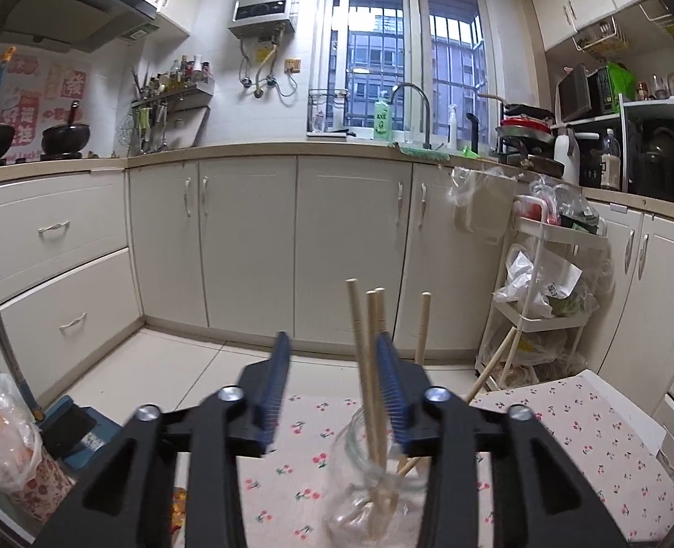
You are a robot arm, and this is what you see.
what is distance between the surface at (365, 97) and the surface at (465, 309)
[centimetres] The direct distance between the surface at (365, 97) and the surface at (465, 309) works out to 119.4 centimetres.
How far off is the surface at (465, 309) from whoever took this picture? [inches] Along the camera's viewing axis, the surface at (465, 309) is 37.8 inches out.
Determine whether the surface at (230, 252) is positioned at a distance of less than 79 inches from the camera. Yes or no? yes
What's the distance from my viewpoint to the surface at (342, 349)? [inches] The surface at (342, 349) is at a depth of 42.0 inches.
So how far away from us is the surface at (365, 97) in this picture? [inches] The z-distance from the camera to the surface at (365, 97) is 52.7 inches.
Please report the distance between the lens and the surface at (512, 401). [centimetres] Looking through the camera, the surface at (512, 401) is about 29.4 centimetres away.
